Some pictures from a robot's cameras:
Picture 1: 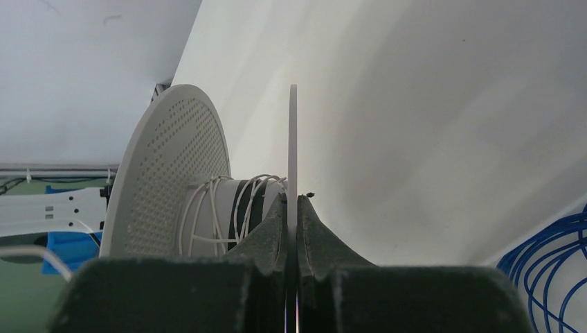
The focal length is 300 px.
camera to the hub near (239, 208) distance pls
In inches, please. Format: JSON {"estimate_in": 6.7}
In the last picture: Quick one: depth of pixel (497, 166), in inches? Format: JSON {"estimate_in": 8.1}
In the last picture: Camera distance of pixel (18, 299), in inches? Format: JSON {"estimate_in": 48.9}
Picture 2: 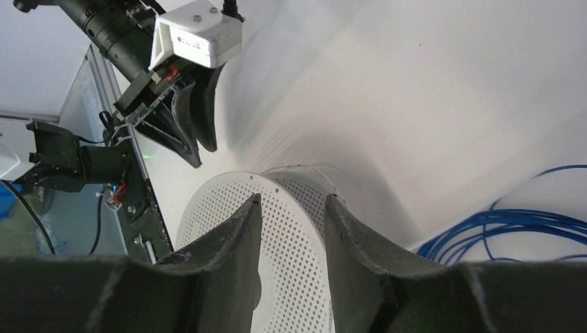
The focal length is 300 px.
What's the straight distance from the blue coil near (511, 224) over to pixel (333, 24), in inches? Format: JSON {"estimate_in": 8.8}
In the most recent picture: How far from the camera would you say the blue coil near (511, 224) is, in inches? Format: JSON {"estimate_in": 7.8}
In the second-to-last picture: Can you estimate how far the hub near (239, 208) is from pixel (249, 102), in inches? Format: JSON {"estimate_in": 11.1}
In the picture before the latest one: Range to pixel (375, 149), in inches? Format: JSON {"estimate_in": 10.9}
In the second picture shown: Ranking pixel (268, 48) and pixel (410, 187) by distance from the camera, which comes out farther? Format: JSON {"estimate": "pixel (268, 48)"}
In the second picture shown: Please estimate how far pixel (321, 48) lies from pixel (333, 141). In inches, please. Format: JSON {"estimate_in": 3.7}
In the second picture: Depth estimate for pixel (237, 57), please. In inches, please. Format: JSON {"estimate_in": 14.4}
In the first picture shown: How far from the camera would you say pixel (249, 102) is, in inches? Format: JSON {"estimate_in": 16.8}
